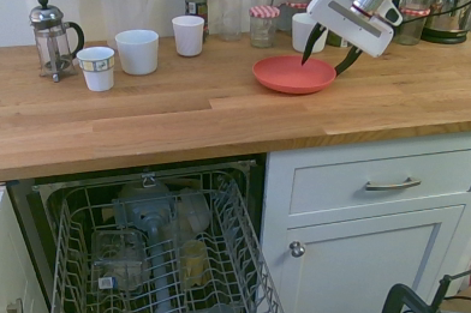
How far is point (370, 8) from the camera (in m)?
0.993
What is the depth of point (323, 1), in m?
1.013
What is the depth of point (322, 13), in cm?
102.8
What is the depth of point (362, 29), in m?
1.041
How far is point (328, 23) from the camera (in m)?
1.038
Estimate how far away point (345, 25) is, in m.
1.039
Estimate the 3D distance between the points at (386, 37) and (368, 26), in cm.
4.8
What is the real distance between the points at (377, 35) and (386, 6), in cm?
6.8
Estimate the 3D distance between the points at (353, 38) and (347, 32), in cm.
2.0
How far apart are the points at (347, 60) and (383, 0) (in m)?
0.148
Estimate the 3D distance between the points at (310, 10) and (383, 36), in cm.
17.5
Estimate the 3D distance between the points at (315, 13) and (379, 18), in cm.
13.6
